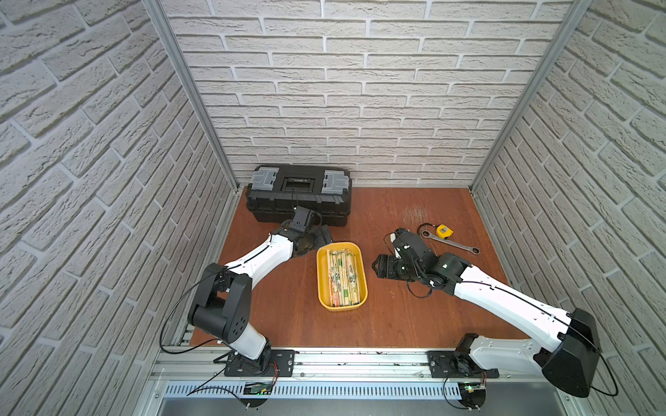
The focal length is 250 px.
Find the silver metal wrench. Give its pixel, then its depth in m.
(426, 233), 1.053 m
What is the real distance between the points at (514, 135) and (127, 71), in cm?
127.5
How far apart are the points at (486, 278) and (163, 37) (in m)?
1.088
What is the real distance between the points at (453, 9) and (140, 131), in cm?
93.6
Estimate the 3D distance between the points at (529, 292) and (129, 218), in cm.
127.7
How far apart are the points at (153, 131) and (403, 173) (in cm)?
97.3
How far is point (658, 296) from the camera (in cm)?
53.5
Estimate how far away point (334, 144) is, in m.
1.095
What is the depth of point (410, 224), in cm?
109.2
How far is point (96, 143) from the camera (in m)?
0.552
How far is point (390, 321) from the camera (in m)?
0.843
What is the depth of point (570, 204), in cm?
74.0
